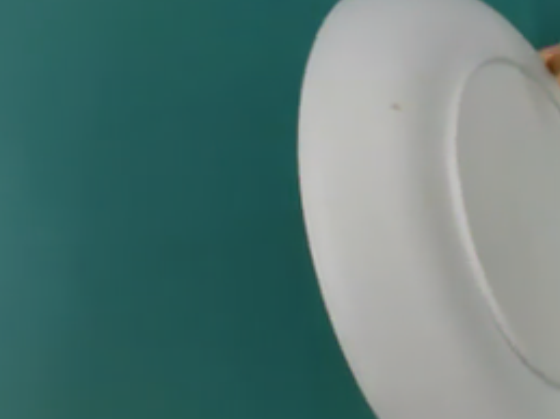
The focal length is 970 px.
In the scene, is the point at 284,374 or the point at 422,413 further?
the point at 284,374

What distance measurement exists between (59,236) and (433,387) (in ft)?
0.744

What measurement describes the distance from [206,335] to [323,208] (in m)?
0.184

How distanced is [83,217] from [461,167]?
0.211m

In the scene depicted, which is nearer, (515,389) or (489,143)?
(515,389)

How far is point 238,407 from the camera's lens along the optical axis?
0.453 meters

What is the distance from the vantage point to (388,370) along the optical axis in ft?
0.932

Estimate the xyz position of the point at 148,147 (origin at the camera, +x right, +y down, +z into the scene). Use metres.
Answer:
(-0.060, -0.028, 0.455)

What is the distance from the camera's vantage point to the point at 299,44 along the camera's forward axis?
45.2cm

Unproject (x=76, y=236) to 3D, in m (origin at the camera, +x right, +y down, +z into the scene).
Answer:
(-0.093, 0.013, 0.456)

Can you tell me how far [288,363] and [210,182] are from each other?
91mm

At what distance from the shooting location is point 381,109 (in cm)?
29.6

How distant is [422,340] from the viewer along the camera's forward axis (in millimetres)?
286

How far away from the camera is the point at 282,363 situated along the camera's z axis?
0.452 metres

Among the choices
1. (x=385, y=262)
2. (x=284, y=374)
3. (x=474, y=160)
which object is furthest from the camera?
(x=284, y=374)

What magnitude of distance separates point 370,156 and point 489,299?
0.058 m

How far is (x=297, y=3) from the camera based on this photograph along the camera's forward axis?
0.452m

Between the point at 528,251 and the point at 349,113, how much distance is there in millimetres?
84

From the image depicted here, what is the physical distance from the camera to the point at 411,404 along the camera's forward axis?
0.943 ft

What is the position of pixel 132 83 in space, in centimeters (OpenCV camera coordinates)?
(-6.7, -5.8, 45.5)

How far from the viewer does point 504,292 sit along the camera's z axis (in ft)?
1.003

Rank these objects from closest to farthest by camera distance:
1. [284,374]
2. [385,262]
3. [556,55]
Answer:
1. [385,262]
2. [556,55]
3. [284,374]

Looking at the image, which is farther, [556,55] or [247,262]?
[247,262]
